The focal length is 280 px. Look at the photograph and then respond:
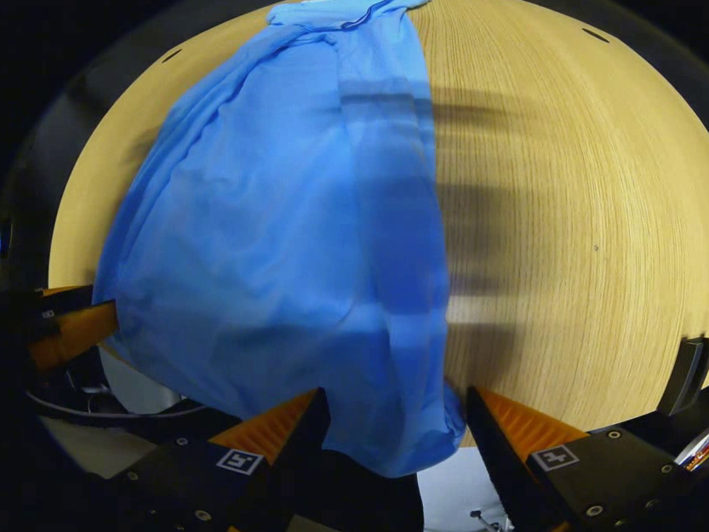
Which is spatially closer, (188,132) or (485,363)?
(485,363)

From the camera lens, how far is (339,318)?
5.16 inches

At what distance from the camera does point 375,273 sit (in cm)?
12.6

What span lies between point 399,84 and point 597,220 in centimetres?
15.6

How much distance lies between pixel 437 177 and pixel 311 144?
0.073 m

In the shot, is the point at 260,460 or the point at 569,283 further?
the point at 569,283

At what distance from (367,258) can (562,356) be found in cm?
11.9

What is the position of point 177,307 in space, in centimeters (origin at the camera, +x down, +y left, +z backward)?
(2.9, 11.8, -15.1)

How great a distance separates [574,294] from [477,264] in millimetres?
59

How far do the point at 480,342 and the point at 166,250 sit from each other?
0.200m

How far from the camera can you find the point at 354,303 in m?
0.130

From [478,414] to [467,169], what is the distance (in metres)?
0.143

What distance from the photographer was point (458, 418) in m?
0.116

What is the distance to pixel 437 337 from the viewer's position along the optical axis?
0.118 metres

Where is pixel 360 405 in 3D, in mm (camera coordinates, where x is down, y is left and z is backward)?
(82, -1, -126)

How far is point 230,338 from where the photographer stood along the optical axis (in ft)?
0.470

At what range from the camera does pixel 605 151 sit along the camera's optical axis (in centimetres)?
11.0

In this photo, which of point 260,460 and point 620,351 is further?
point 620,351

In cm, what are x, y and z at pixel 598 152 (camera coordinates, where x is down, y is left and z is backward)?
(-9.1, -15.8, -11.1)

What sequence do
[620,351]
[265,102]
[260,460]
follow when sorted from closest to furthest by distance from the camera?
[260,460] < [620,351] < [265,102]

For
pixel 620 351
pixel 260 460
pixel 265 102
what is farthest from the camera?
pixel 265 102

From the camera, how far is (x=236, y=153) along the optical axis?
0.483 feet

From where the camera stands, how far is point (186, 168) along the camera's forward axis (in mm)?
151
